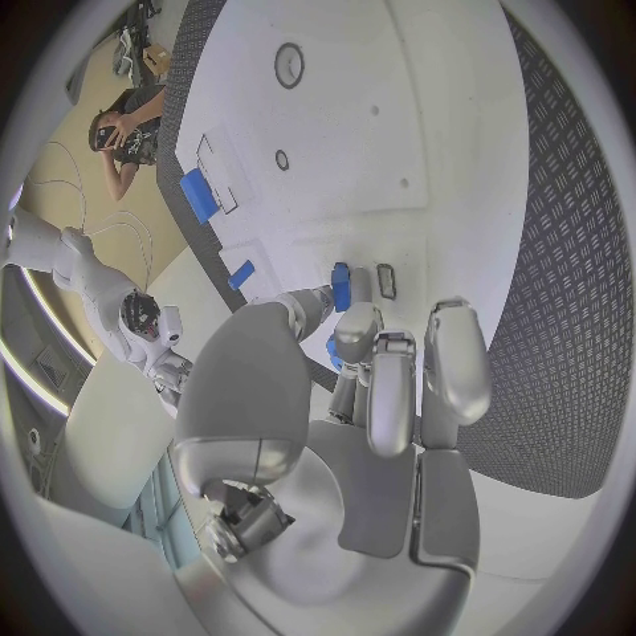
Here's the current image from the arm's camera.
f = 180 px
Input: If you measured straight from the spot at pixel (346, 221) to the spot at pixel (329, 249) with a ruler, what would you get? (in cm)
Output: roughly 2.8 centimeters
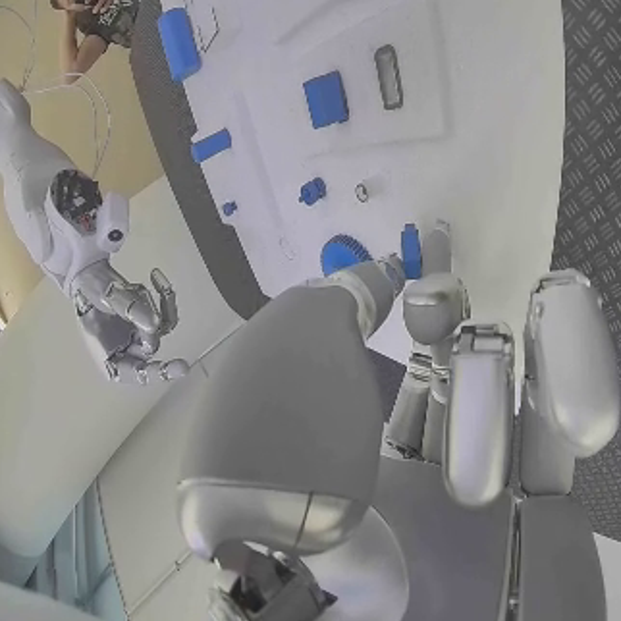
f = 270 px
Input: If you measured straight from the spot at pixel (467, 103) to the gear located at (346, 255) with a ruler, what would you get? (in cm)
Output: roughly 12.2 centimeters
